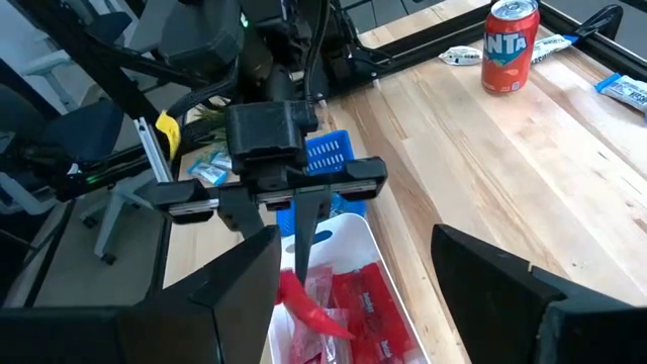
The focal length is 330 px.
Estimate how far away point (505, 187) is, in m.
0.413
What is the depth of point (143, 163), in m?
0.664
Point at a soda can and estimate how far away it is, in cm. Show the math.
Pixel: (513, 18)
Endpoints: (485, 44), (532, 47)
Apparent size = sqrt((532 - 485)**2 + (47 - 44)**2) = 47 px
True size ~ 6.1 cm
Distance = focal length * true size / apparent size = 330 * 6.1 / 47 = 42.8 cm
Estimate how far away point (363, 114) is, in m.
0.577
